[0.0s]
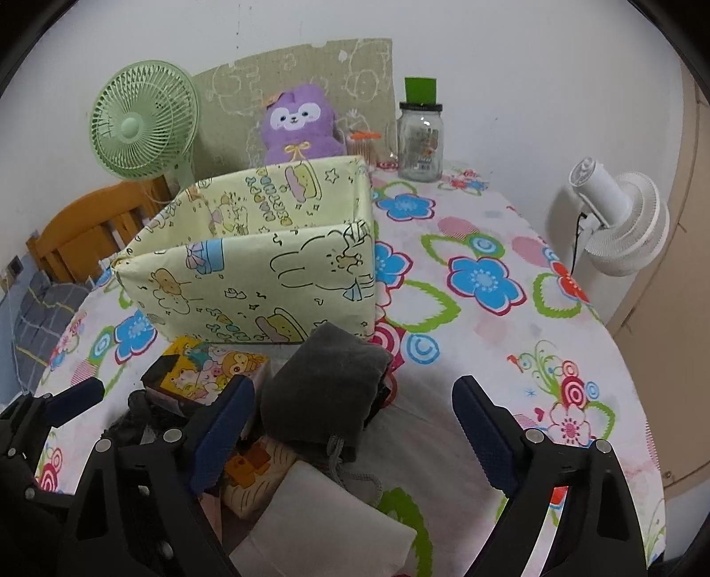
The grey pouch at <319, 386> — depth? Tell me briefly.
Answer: Approximately 13.2 cm.
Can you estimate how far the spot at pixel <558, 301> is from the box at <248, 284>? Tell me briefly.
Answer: Approximately 27.1 cm.
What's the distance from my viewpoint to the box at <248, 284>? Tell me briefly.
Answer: Depth: 15.6 cm.
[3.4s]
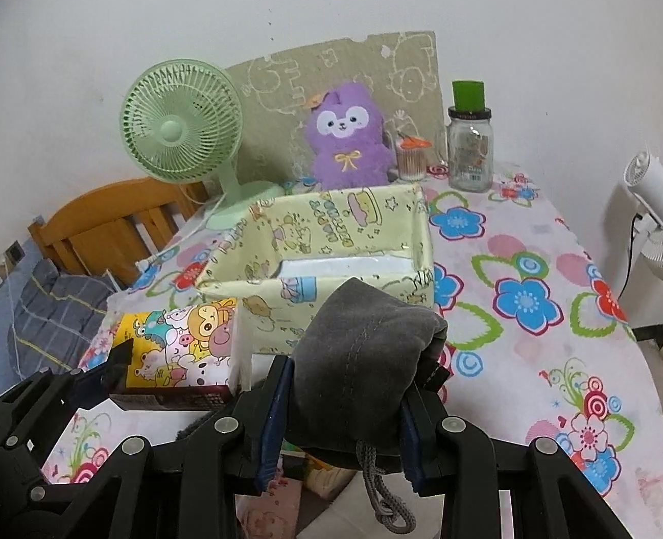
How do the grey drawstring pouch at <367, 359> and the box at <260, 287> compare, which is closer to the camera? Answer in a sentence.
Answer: The grey drawstring pouch is closer.
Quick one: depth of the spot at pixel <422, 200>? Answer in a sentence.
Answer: I'd estimate 29.1 cm.
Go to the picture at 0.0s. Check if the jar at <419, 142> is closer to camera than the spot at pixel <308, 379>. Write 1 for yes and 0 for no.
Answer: 0
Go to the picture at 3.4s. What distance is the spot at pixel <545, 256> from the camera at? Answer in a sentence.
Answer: The camera is 32.9 cm from the spot at pixel <545, 256>.
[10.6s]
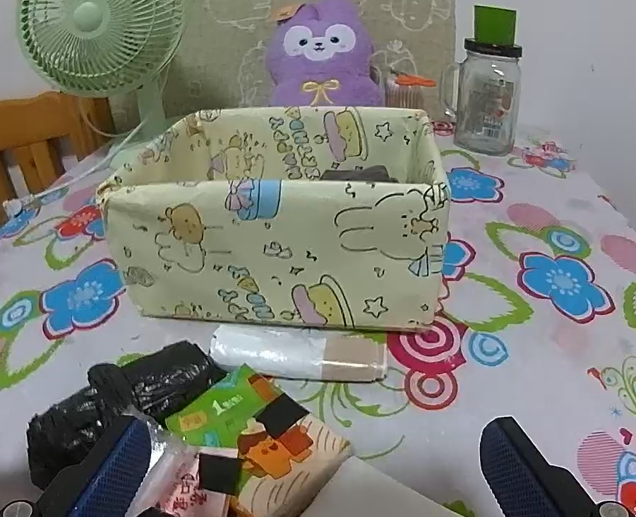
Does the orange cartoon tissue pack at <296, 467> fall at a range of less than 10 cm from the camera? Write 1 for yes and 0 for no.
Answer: 0
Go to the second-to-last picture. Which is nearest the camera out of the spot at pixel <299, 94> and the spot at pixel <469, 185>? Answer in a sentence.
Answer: The nearer one is the spot at pixel <469, 185>.
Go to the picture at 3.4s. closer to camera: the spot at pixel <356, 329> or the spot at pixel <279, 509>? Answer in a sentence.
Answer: The spot at pixel <356, 329> is closer.
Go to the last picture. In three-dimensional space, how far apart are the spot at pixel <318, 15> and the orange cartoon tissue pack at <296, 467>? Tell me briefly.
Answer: 55.6 cm
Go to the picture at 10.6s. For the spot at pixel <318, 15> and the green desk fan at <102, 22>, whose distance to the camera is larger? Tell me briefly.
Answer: Farther: the spot at pixel <318, 15>
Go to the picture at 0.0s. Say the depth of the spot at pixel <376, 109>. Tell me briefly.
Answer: Roughly 44.7 cm from the viewpoint.
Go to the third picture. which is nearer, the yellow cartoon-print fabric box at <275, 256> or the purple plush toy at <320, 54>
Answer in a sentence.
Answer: That's the yellow cartoon-print fabric box.
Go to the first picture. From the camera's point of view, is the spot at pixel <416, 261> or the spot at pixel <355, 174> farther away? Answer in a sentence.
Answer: I'd go with the spot at pixel <416, 261>.
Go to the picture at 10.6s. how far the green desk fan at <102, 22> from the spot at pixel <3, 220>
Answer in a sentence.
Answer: They're about 64.2 cm apart.
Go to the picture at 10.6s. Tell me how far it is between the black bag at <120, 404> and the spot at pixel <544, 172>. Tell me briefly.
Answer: 49.1 cm or so.
